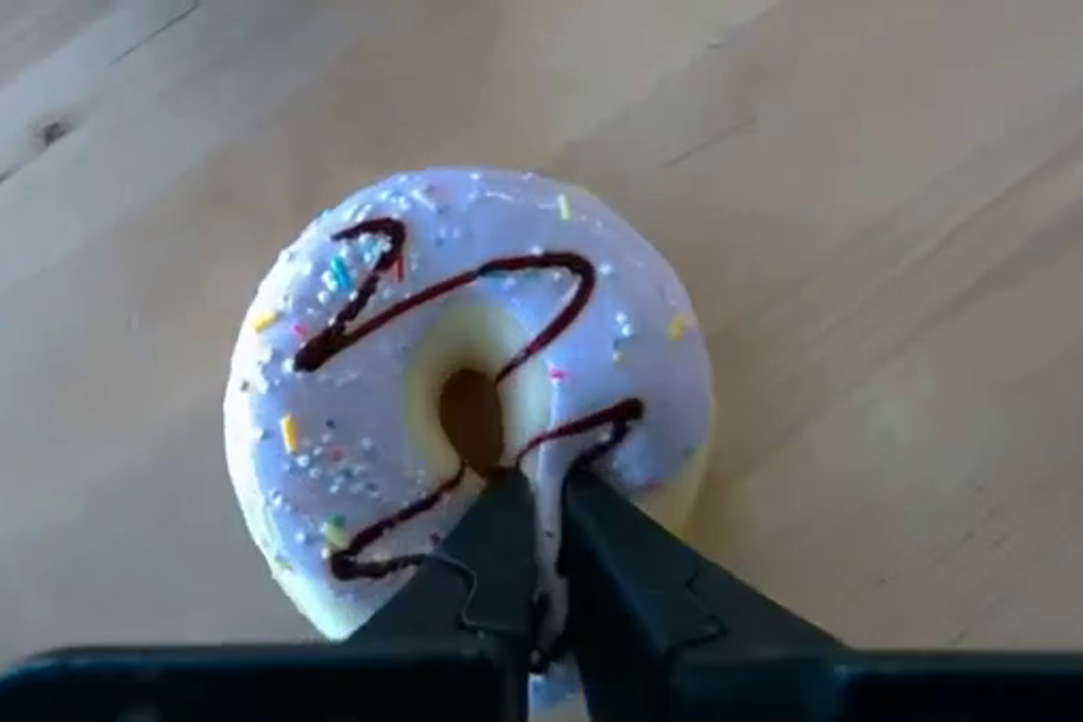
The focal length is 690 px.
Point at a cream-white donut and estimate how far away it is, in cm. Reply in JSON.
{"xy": [473, 267], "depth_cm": 9.8}
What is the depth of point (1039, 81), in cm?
12.3
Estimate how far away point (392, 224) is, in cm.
9.8
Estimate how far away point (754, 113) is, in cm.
12.7
